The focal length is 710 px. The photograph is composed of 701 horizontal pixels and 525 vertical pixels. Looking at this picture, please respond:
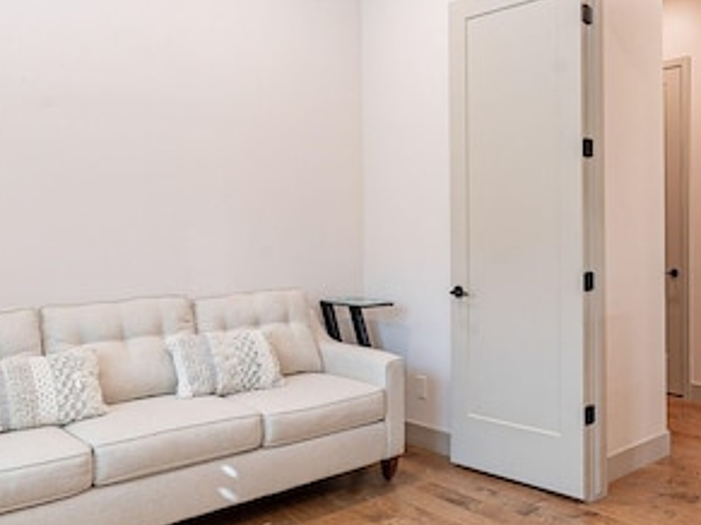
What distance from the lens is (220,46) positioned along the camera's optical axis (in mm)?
3888

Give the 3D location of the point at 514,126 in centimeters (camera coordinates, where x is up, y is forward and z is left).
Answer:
(66, 335, -80)

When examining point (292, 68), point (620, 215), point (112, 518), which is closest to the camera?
point (112, 518)

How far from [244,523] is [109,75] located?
2.14m

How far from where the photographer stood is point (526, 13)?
326 cm

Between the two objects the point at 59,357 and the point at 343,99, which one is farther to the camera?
the point at 343,99

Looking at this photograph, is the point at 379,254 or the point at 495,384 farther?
the point at 379,254

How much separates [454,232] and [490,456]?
1141 mm

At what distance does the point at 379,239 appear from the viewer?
4.32 meters

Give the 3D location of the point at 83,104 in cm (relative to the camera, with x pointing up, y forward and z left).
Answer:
(74, 352, 121)

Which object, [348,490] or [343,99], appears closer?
[348,490]

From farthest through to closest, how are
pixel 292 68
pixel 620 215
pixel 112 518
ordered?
1. pixel 292 68
2. pixel 620 215
3. pixel 112 518

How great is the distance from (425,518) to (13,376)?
1731mm

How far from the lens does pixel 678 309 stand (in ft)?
15.8

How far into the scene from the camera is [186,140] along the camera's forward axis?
12.5 ft

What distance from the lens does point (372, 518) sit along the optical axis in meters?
3.15

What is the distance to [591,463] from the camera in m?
3.14

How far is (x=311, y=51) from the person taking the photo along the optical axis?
420 centimetres

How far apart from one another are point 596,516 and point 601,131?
1.70 m

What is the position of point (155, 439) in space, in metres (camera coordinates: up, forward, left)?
(-0.65, 2.86, 0.70)

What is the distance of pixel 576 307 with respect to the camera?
3.11m

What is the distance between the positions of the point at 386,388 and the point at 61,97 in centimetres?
200

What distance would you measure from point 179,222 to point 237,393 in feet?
3.12
